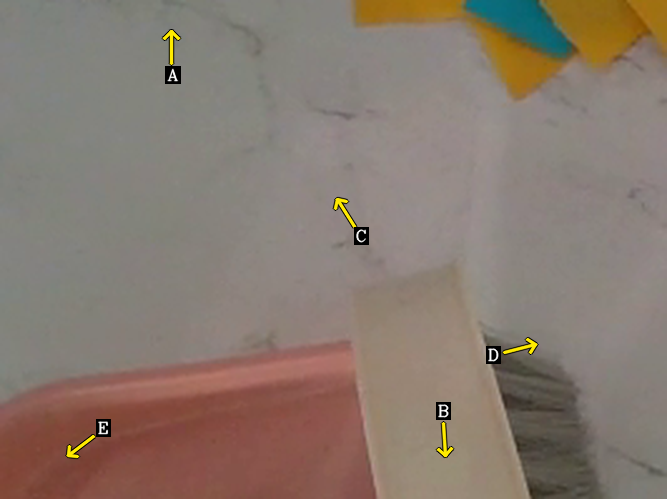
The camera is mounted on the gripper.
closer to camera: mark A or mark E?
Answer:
Should be mark E.
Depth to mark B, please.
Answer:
About 168 millimeters from the camera.
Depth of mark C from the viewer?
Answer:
Close to 280 millimeters.
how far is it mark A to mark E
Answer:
Approximately 129 millimeters.
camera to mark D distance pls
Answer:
Roughly 250 millimeters from the viewpoint.
